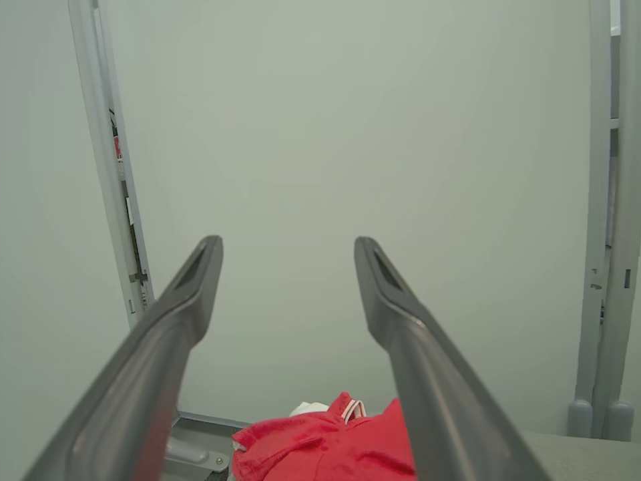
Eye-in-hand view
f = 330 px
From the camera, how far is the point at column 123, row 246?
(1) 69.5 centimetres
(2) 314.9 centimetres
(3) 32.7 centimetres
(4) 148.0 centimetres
(1)

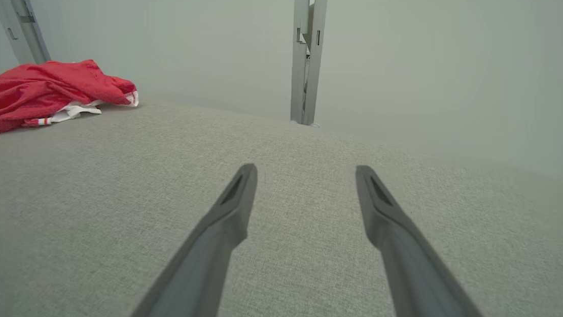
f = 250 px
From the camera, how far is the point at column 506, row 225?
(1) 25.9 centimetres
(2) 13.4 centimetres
(1)

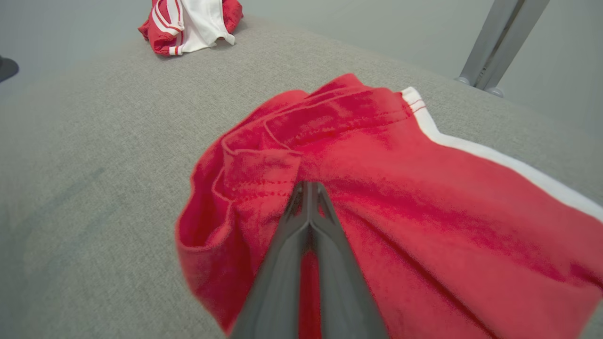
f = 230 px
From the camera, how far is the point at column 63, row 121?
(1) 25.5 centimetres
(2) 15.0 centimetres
(1)

